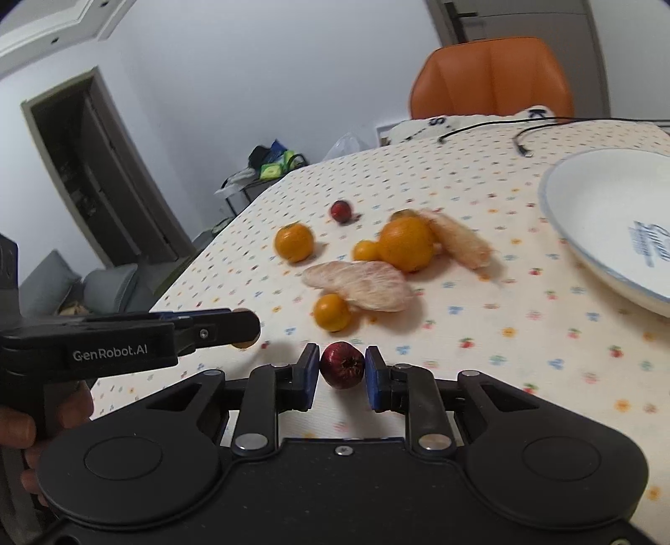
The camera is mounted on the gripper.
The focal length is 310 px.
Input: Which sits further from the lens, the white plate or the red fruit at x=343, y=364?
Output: When the red fruit at x=343, y=364 and the white plate are compared by camera distance, the farther is the white plate.
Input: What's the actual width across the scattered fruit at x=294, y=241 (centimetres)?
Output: The scattered fruit at x=294, y=241 has a width of 3.9 centimeters.
